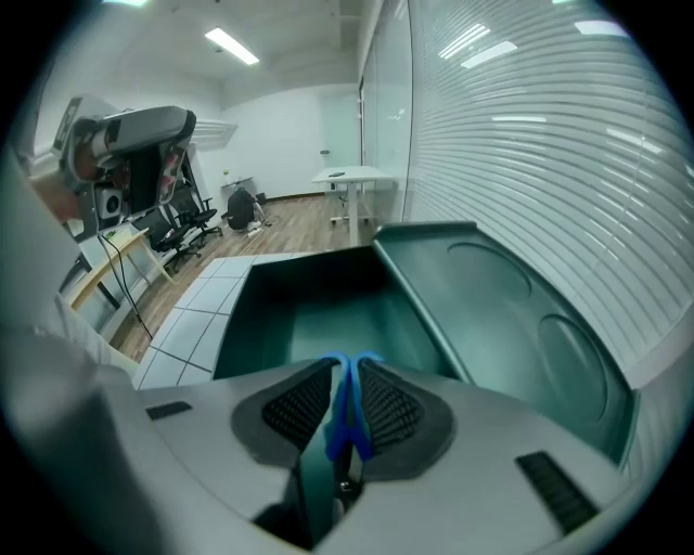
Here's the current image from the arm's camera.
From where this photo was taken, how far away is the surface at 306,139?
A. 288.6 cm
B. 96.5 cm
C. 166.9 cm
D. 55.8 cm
A.
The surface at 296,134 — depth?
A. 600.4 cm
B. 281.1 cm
B.
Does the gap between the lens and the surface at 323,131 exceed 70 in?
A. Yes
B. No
A.
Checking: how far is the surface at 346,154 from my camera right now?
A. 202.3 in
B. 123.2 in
B.
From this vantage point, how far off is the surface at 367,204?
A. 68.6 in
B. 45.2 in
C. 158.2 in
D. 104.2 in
D.
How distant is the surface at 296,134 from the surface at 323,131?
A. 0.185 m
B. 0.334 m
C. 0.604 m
C.
